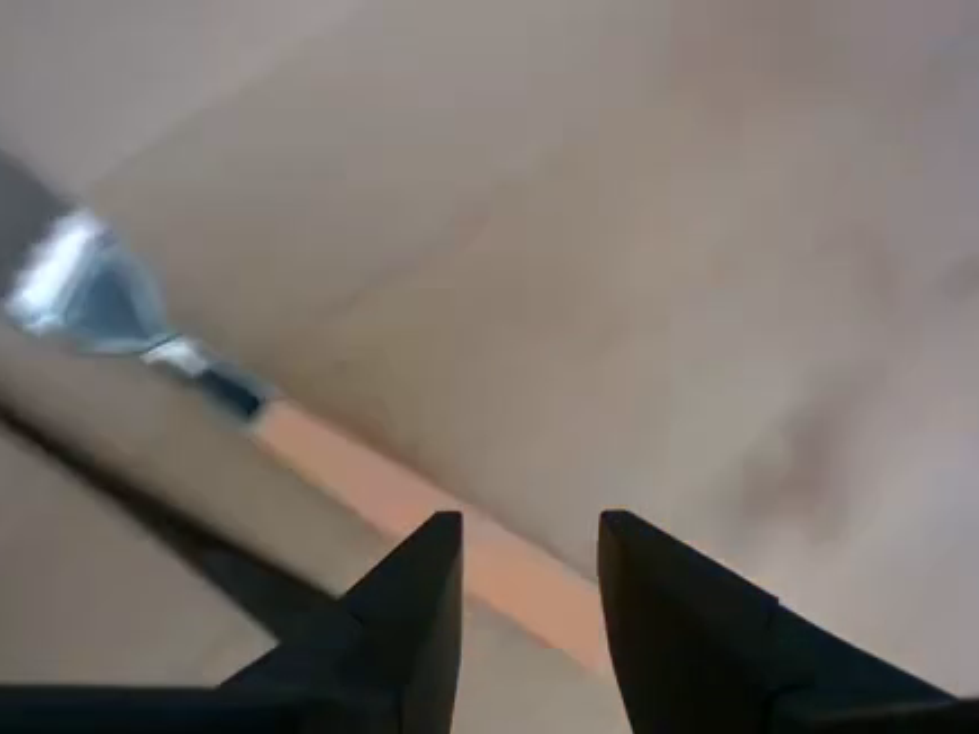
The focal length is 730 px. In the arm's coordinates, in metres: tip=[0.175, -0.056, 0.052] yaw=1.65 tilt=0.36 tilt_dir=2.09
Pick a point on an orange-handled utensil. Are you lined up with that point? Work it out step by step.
Orange-handled utensil: pixel (388, 500)
Where the gripper would land: (419, 446)
Gap right in the image ≈ -0.008 m
Gap up in the image ≈ -0.012 m
Image right, in the arm's axes = (cos(yaw), sin(yaw)) = (cos(1.65), sin(1.65)) = (-0.079, 0.997)
Image up, in the arm's axes = (-sin(yaw), cos(yaw)) = (-0.997, -0.079)
Move = gap right · image right + gap up · image up = -0.008 · (-0.079, 0.997) + (-0.012) · (-0.997, -0.079) = (0.013, -0.007) m
Goal = tip + move = (0.175, -0.056) + (0.013, -0.007) = (0.188, -0.063) m
Length of the move = √(0.013² + (-0.007)²) = 0.015 m
Lined up (within 0.02 m)? 0.015 < 0.02, so yes
